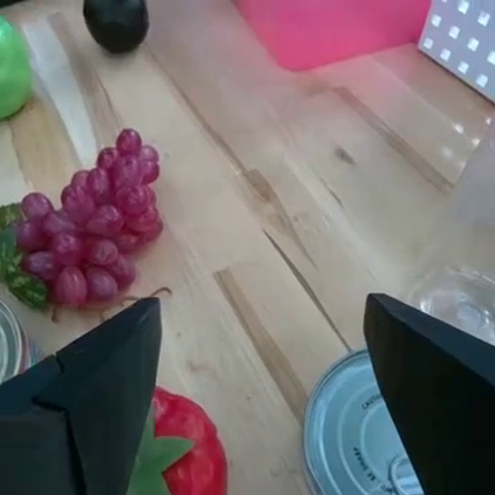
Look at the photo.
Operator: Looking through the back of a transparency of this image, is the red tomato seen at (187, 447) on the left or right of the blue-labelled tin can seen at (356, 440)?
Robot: right
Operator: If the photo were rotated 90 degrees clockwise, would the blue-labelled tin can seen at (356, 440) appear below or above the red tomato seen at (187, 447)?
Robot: below
